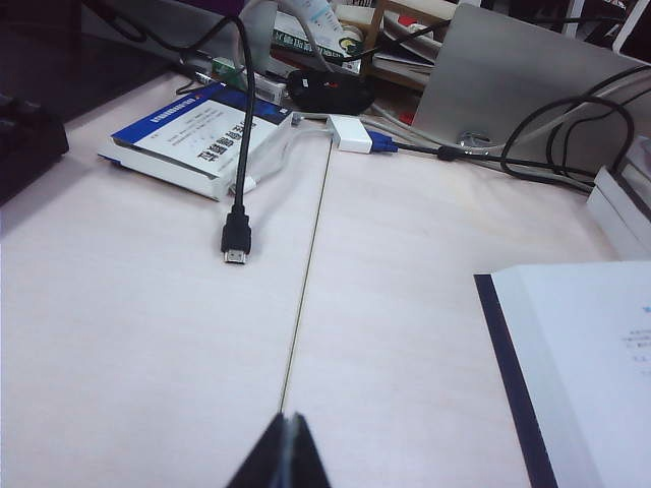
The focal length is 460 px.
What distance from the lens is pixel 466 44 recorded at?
0.537 metres

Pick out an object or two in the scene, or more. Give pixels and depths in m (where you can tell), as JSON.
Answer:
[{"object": "loose black cable plug", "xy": [236, 245]}, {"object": "blue-white booklet", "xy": [198, 137], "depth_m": 0.399}]

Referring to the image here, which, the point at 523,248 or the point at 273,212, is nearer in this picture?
the point at 273,212

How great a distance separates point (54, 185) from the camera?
0.333m

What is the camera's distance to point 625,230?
48.8cm

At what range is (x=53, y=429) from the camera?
8.01 inches

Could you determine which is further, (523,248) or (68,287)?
(523,248)

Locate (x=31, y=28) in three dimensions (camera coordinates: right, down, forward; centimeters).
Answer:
(-33.1, -23.7, 50.4)

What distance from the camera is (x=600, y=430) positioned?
0.266 metres

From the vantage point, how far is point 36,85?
0.413 meters

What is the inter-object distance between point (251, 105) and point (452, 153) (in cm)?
28.3

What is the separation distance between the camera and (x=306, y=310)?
0.988ft

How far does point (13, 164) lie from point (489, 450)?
1.119 ft

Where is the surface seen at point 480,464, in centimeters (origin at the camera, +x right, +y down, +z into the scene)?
(7.8, 11.6, 24.7)

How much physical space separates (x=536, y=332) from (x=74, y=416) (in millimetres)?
294

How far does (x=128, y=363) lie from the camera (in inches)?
9.36

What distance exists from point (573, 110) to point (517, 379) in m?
0.377

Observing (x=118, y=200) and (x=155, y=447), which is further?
(x=118, y=200)
